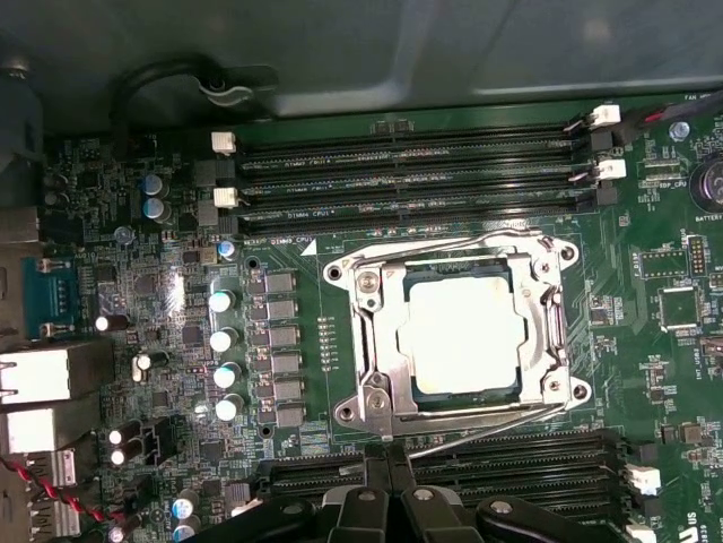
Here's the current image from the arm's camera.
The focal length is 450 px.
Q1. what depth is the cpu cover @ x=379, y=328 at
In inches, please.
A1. 6.8 in

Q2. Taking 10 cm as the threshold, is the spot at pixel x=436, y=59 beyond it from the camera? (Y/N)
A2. Y

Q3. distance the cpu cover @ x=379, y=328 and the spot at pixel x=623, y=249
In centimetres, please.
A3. 10.5 cm

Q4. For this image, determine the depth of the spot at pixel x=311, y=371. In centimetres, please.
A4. 17.7 cm

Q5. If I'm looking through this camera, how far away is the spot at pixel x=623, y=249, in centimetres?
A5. 18.1 cm

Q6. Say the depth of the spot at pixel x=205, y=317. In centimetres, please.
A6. 17.6 cm

